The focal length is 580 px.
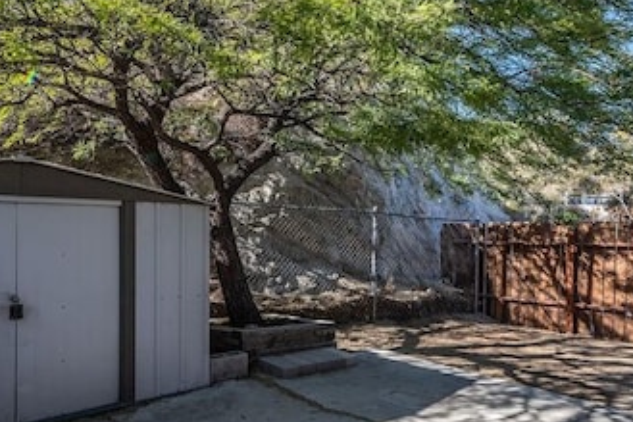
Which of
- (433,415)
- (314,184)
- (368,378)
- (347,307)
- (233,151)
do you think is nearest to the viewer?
(433,415)

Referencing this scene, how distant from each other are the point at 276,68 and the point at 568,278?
7600 mm

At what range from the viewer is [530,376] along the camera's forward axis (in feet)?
22.4

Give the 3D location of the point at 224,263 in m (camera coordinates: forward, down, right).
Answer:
(7.08, 0.65, -1.16)

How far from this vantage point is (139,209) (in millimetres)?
5340

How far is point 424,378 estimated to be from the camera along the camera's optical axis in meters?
6.37

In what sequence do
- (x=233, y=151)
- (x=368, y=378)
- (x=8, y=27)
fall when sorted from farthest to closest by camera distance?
1. (x=233, y=151)
2. (x=368, y=378)
3. (x=8, y=27)

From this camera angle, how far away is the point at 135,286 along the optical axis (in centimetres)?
522

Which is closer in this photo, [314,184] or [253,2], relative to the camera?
[253,2]

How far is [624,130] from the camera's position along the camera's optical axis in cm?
590

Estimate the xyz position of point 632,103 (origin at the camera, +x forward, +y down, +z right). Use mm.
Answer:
(5656, -980, 2882)

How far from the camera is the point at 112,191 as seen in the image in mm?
5131

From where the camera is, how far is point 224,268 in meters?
7.10

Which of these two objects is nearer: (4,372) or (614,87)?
(4,372)

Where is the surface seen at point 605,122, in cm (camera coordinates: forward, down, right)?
(570, -81, 267)

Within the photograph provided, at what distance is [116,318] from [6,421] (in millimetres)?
1202

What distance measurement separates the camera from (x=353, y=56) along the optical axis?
5039 millimetres

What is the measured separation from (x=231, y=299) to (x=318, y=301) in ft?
10.0

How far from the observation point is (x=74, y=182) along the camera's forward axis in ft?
16.0

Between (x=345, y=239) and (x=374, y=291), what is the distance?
1.67 metres

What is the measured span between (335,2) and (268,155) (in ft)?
10.9

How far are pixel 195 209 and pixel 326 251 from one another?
5.73m
